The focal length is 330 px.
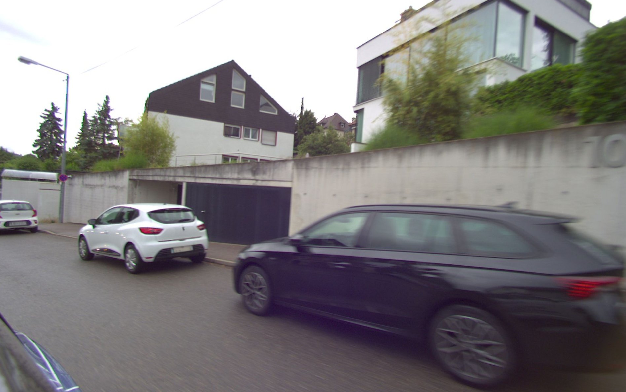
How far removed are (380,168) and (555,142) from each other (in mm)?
3404

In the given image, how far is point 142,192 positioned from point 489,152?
603 inches

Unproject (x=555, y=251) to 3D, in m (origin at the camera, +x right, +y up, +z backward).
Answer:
(1.80, -0.40, -2.48)

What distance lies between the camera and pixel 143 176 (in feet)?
49.3

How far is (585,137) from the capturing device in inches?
224

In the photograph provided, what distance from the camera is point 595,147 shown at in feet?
18.3

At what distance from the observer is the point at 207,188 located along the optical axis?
40.4 ft

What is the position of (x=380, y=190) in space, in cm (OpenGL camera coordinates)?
(163, 13, -804)

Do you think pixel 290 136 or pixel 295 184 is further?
pixel 290 136

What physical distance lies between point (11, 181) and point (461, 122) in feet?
103

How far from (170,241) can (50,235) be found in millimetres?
11390

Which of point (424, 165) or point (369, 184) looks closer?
point (424, 165)

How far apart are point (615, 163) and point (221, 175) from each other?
34.1 ft

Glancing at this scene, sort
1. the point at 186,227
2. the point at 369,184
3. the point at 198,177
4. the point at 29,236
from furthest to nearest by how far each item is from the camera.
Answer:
the point at 29,236 → the point at 198,177 → the point at 369,184 → the point at 186,227

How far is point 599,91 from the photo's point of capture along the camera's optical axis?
6.17m

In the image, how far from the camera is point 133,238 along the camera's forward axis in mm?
6698

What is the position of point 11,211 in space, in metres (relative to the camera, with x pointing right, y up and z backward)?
(-13.23, -0.66, -14.26)

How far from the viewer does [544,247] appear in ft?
8.13

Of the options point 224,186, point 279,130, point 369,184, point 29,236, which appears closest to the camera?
point 369,184

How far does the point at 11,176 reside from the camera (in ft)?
82.0

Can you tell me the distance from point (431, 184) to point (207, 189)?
8.29m

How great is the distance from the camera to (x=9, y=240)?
41.9ft

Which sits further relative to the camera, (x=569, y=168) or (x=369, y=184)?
(x=369, y=184)
